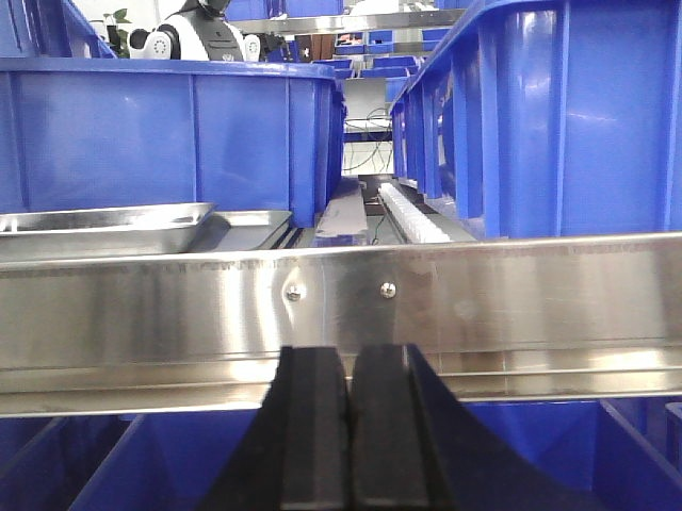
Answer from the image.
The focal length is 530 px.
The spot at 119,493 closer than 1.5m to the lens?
yep

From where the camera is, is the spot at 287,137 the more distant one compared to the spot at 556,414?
nope

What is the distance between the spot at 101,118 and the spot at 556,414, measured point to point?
about 0.802m

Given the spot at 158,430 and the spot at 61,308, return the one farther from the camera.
the spot at 158,430

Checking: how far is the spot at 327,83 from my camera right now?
about 0.580m

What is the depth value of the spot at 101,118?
about 0.564m

